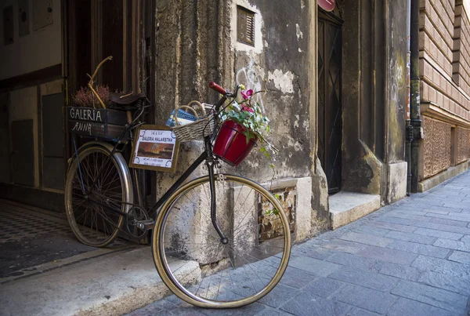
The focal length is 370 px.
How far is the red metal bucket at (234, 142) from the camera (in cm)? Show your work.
Edge pixels: (243, 126), (221, 159)
Real span ≈ 24.1 cm
Span in pixels = √((243 - 221)² + (159 - 126)²) = 40 px
Depth = focal length × real span / span in pixels = 370 × 24.1 / 40 = 222.9 cm
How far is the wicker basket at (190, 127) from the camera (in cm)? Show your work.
Edge pixels: (172, 127), (214, 127)
Real span ≈ 26.3 cm
Span in pixels = 214 - 172 = 42 px
Depth = focal length × real span / span in pixels = 370 × 26.3 / 42 = 231.7 cm
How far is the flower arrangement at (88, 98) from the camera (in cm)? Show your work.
Edge pixels: (72, 95), (109, 96)
Real span ≈ 32.8 cm
Span in pixels = √((109 - 72)² + (96 - 95)²) = 37 px
Depth = focal length × real span / span in pixels = 370 × 32.8 / 37 = 328.0 cm
